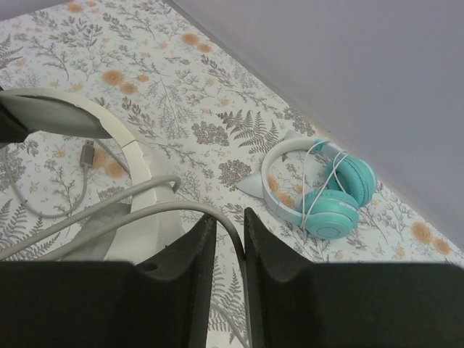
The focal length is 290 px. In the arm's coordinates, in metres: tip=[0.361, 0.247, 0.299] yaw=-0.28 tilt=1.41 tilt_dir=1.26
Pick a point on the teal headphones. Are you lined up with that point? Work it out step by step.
Teal headphones: pixel (328, 213)
Going straight down, the gripper lands at: (196, 296)
Offset right in the picture ≈ 0.176 m
Offset up in the picture ≈ 0.104 m
Picture right, in the arm's axes = (cos(yaw), sin(yaw)) = (cos(-0.28), sin(-0.28)) = (0.961, -0.276)
Picture up, in the arm's axes = (-sin(yaw), cos(yaw)) = (0.276, 0.961)
Move = offset right × picture right + offset up × picture up = 0.176 × (0.961, -0.276) + 0.104 × (0.276, 0.961) = (0.198, 0.051) m
New position = tip + move = (0.361, 0.247) + (0.198, 0.051) = (0.559, 0.298) m
Length of the move = √(0.198² + 0.051²) = 0.204 m
Lined up (within 0.02 m)? 0.204 ≥ 0.02, so no
